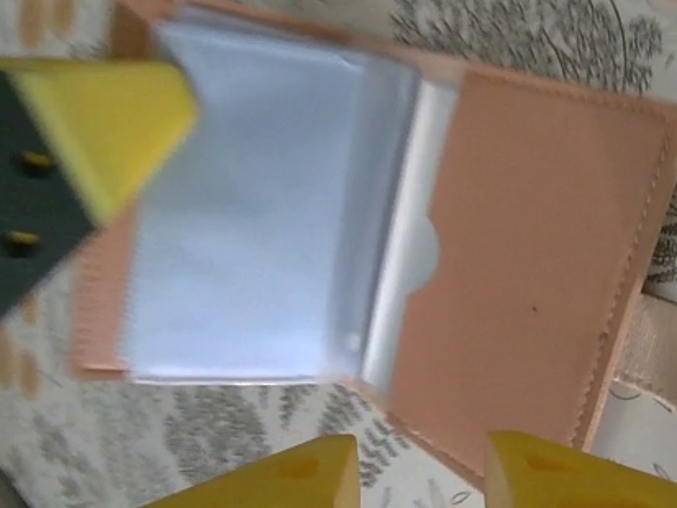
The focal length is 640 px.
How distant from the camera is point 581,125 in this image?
0.137 meters

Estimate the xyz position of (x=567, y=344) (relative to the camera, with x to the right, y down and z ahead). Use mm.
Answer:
(53, 21, 143)

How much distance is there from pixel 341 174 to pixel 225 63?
4.2 centimetres

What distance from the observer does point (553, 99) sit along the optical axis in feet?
0.464

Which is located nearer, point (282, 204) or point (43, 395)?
point (282, 204)

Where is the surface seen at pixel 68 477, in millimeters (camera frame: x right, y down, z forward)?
(-140, 117, 359)

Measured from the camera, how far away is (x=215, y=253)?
6.85 inches

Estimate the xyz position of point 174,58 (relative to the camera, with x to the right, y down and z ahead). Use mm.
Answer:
(-39, -47, 156)

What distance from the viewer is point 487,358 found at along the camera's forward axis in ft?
0.527

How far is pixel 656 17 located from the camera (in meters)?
0.132

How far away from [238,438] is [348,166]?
4.91 inches

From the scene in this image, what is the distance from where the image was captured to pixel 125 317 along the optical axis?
0.176 metres

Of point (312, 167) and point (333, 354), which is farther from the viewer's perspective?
point (333, 354)

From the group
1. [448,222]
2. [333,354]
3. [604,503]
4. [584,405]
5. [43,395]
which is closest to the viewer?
[604,503]

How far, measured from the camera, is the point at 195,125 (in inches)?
6.38

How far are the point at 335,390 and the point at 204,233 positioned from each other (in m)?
0.072

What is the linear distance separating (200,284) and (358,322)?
0.047 metres

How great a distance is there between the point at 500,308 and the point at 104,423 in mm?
238

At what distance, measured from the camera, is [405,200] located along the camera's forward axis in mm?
178

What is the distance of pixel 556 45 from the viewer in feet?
0.490

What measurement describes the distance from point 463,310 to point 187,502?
10.4 cm

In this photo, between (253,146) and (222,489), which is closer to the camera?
(222,489)

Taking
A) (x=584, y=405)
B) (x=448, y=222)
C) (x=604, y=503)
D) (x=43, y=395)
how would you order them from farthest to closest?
(x=43, y=395), (x=448, y=222), (x=584, y=405), (x=604, y=503)
